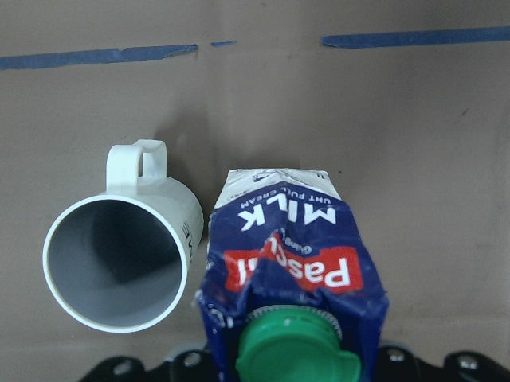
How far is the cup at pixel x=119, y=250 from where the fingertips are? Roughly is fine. ~7 inches
